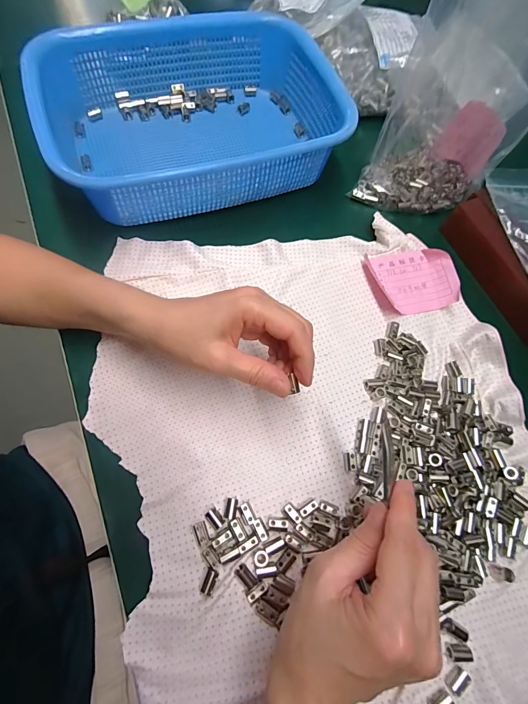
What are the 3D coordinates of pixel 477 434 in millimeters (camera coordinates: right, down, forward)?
(175, 68, 276)

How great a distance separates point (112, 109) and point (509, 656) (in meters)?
0.62

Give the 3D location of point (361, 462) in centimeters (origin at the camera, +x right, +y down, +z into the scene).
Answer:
(7.9, 8.9, 27.0)

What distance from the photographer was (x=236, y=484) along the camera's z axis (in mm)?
261

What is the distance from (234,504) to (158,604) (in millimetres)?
79

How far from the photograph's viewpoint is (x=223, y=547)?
0.788 ft

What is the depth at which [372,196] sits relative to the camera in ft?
1.23

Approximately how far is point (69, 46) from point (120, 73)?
51 millimetres

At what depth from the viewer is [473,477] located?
0.849ft

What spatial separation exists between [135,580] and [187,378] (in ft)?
0.49

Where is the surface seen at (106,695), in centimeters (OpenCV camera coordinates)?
(-15.2, 33.0, 32.2)

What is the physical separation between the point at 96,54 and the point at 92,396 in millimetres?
344

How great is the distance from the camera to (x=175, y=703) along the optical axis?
211mm

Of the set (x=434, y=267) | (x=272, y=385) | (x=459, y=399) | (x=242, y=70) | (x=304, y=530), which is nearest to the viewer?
(x=272, y=385)

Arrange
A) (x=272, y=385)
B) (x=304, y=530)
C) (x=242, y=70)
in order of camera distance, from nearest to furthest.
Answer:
(x=272, y=385), (x=304, y=530), (x=242, y=70)

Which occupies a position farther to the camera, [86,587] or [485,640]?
[86,587]

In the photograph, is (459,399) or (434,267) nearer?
(459,399)

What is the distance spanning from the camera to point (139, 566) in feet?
0.78

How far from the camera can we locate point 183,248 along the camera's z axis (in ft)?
1.07

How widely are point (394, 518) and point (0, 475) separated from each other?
1.216 feet

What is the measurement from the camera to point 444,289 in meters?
0.33

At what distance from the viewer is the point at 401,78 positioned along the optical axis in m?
0.40

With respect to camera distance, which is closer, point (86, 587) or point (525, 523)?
point (525, 523)
